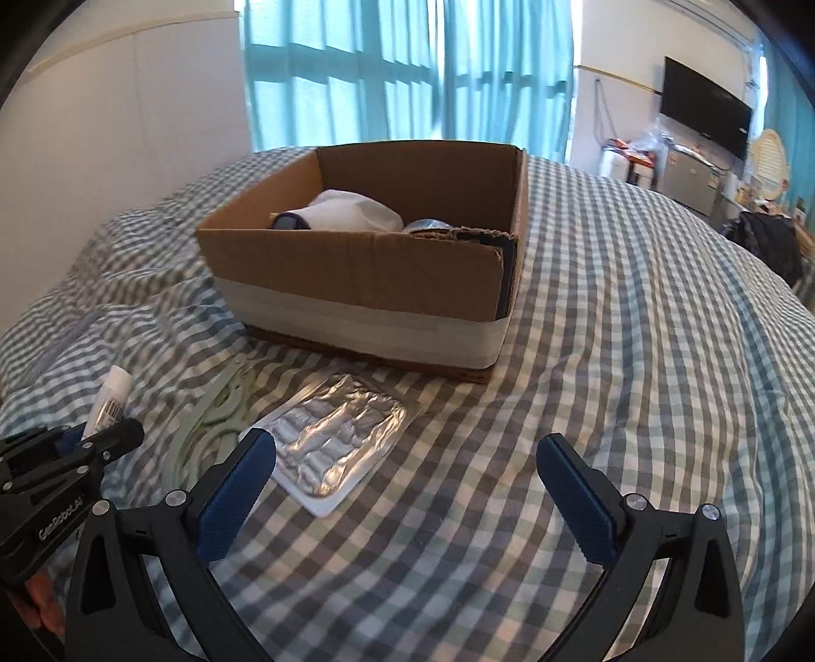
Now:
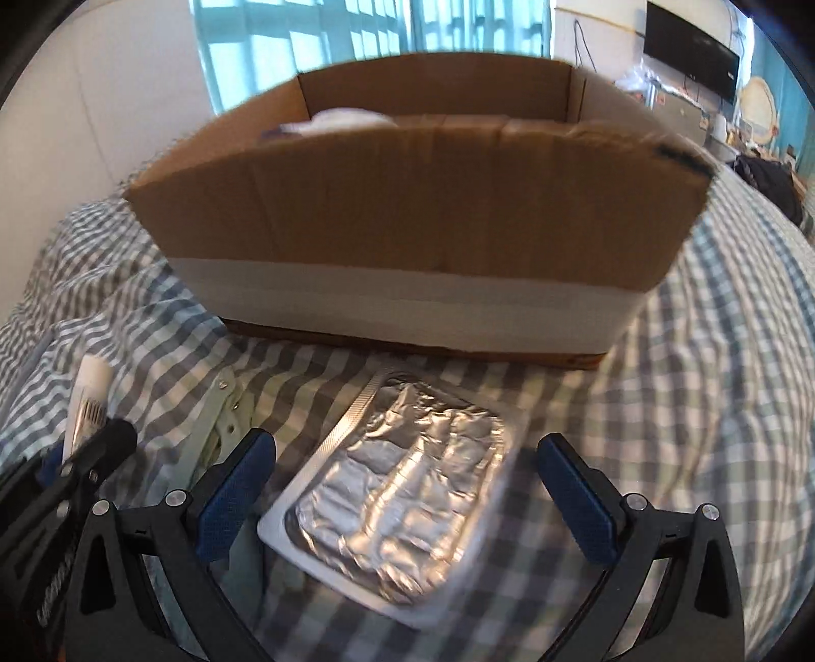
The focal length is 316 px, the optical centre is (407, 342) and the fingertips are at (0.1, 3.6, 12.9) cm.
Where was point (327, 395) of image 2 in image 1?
[300, 377]
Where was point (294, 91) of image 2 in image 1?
[313, 162]
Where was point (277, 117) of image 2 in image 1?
[299, 182]
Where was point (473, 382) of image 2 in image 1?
[393, 381]
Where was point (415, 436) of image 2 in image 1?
[343, 402]
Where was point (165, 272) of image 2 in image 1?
[206, 284]
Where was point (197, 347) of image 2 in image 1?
[223, 340]
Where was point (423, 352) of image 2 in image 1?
[364, 359]
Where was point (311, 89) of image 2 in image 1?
[325, 161]
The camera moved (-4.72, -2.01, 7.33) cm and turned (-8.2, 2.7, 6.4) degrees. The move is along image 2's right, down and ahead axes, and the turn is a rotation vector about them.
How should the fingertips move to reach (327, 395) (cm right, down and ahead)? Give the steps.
In image 1: (300, 377)
Lens distortion: small
With the camera's turn undone = (300, 377) rotated by (8.2, -2.7, -6.4) degrees = (286, 345)
Parallax in y = 345 − 395 = -50 px
Pixels from centre = 345 − 342 = 3 px
Depth = (focal length × move down − pixels from centre × move ahead) ÷ parallax = (316 × (-2.01) − 3 × 7.33) ÷ (-50) = (-635.16 − 21.99) ÷ (-50) = -657.15 ÷ (-50) = 13.1 cm
Right of the camera = (x − centre x) × depth ÷ focal length = (327 − 407) × 13.1 ÷ 316 = -3.3 cm
Down from the camera = (y − centre y) × depth ÷ focal length = (395 − 342) × 13.1 ÷ 316 = 2.2 cm
From the fingertips = (right, down, depth) − fingertips = (-3.3, 2.2, 13.1) − (0.1, 3.6, 12.9) = (-3.4, -1.4, 0.2) cm
Is that point where the fingertips would close? maybe
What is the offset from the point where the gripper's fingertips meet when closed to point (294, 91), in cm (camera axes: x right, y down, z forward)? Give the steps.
In image 1: (313, 162)
Lens distortion: too large to triangulate
Estimated depth ≈ 17.3 cm
Right of the camera ≈ -8.7 cm
Down from the camera ≈ -19.2 cm
From the fingertips = (right, down, depth) − fingertips = (-8.7, -19.2, 17.3) − (0.1, 3.6, 12.9) = (-8.8, -22.8, 4.4) cm
Is that point where the fingertips would close? no
